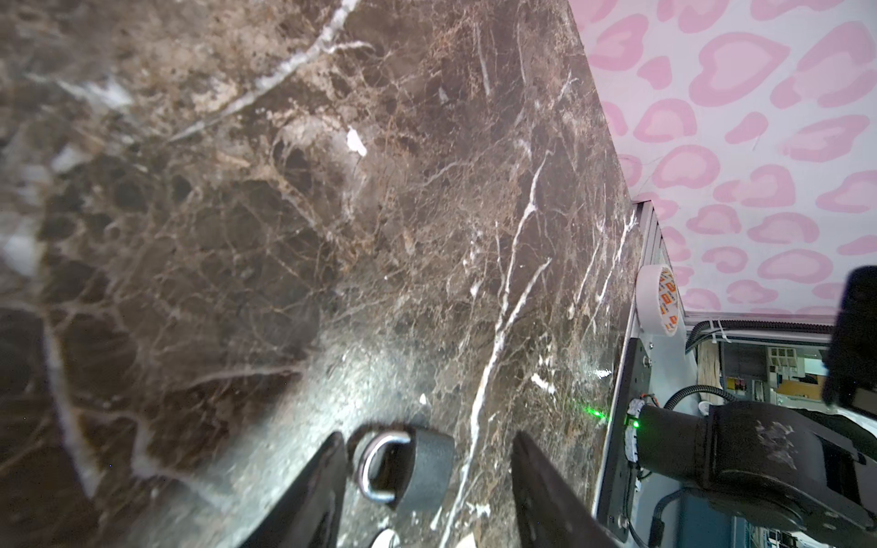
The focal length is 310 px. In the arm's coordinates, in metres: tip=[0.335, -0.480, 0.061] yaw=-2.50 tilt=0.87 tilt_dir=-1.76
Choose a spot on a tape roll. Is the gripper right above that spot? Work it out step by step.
Tape roll: pixel (656, 282)
Going straight down, the gripper lands at: (348, 409)
Gap right in the image ≈ 0.423 m
Gap up in the image ≈ 0.061 m
Image right, in the arm's axes = (cos(yaw), sin(yaw)) = (cos(-2.50), sin(-2.50)) = (-0.801, -0.598)
Image up, in the arm's axes = (-sin(yaw), cos(yaw)) = (0.598, -0.801)
Move = gap right × image right + gap up × image up = 0.423 × (-0.801, -0.598) + 0.061 × (0.598, -0.801) = (-0.302, -0.302) m
New position = tip + move = (0.335, -0.480) + (-0.302, -0.302) = (0.033, -0.782) m
Length of the move = √((-0.302)² + (-0.302)²) = 0.427 m
Lined up (within 0.02 m)? 0.427 ≥ 0.02, so no
